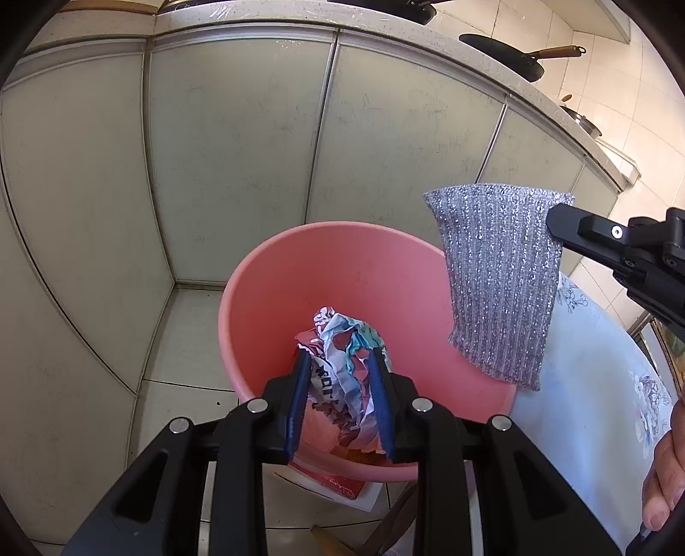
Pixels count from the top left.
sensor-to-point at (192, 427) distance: 64 mm
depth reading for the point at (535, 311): 114 mm
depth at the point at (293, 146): 468 mm
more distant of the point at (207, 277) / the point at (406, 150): The point at (207, 277)
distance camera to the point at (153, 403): 481 mm
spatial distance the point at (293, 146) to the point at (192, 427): 525 mm
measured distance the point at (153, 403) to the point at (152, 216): 454 mm
